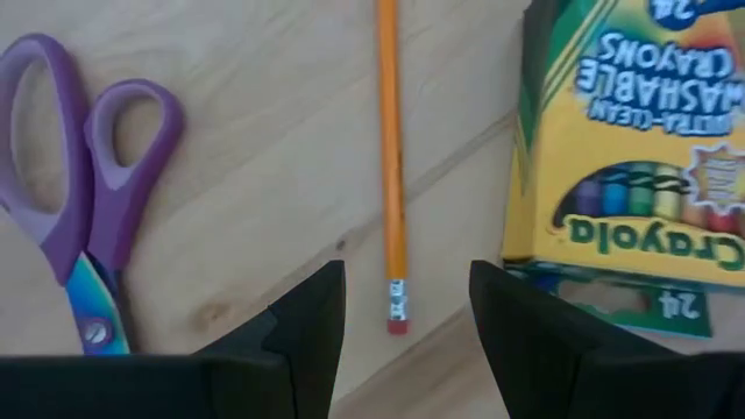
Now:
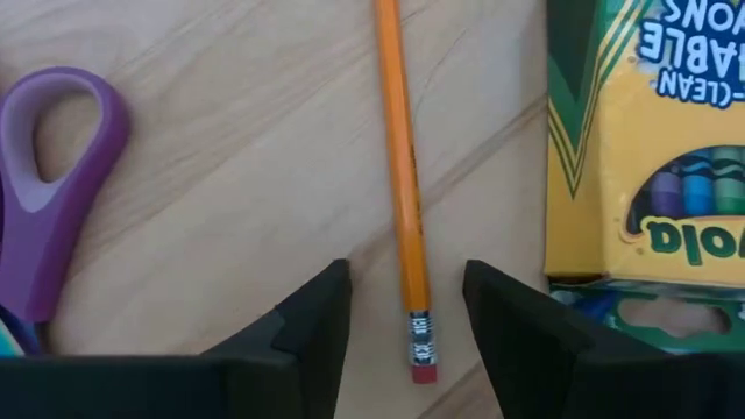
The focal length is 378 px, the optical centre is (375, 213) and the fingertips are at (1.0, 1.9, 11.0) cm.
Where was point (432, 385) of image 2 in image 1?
[404, 336]
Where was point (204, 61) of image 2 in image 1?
[240, 74]
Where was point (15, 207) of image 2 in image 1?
[102, 185]
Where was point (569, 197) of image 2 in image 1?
[520, 196]
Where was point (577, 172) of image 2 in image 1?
[527, 177]
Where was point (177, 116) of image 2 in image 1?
[218, 118]
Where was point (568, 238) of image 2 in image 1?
[516, 228]
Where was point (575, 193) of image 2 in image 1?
[524, 193]
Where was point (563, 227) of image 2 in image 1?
[515, 220]
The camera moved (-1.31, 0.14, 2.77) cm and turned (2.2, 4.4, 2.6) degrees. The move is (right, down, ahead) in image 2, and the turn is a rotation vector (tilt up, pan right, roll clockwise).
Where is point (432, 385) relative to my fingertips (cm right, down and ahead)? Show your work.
Match in image 1: (404, 336)
Lens distortion: small
Corrected for the turn = (404, 336) rotated by (-2.2, -4.4, -2.6) degrees = (381, 351)
Parallax in x = 381 - 432 = -51 px
Pixels from centre = 381 - 375 = 6 px
Depth = (focal length · move right - pixels from centre · move ahead) / parallax = (378 · (-1.31) - 6 · 2.77) / (-51) = (-495.18 - 16.62) / (-51) = -511.8 / (-51) = 10.0 cm
Right of the camera = (x - centre x) · depth / focal length = (432 - 375) · 10.0 / 378 = 1.5 cm
Down from the camera = (y - centre y) · depth / focal length = (385 - 213) · 10.0 / 378 = 4.6 cm
Offset = (right, down, depth) - fingertips = (1.5, 4.6, 10.0) - (1.0, 1.9, 11.0) = (0.5, 2.7, -1.0) cm
Between the fingers? no
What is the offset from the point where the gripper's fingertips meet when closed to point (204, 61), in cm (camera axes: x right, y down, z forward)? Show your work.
Match in image 1: (240, 74)
Lens distortion: small
Corrected for the turn = (240, 74) rotated by (-2.2, -4.4, -2.6) degrees = (202, 93)
Parallax in y = 93 - 61 = 32 px
Pixels from centre = 93 - 213 = -120 px
Depth = (focal length · move down - pixels from centre · move ahead) / parallax = (378 · 0.14 - (-120) · 2.77) / 32 = (52.92 - (-332.4)) / 32 = 385.32 / 32 = 12.0 cm
Right of the camera = (x - centre x) · depth / focal length = (204 - 375) · 12.0 / 378 = -5.4 cm
Down from the camera = (y - centre y) · depth / focal length = (61 - 213) · 12.0 / 378 = -4.8 cm
Offset = (right, down, depth) - fingertips = (-5.4, -4.8, 12.0) - (1.0, 1.9, 11.0) = (-6.4, -6.7, 1.0) cm
Between the fingers? no
